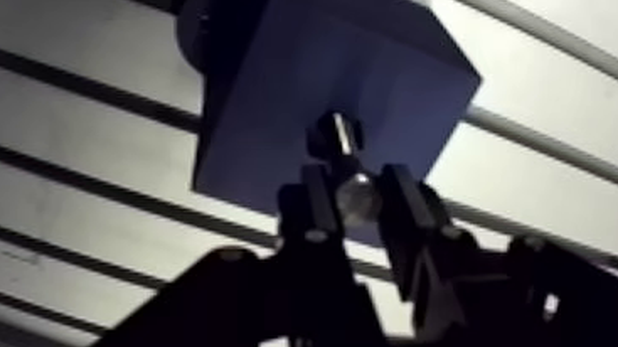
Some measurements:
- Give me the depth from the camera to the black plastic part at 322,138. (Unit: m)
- 0.204 m
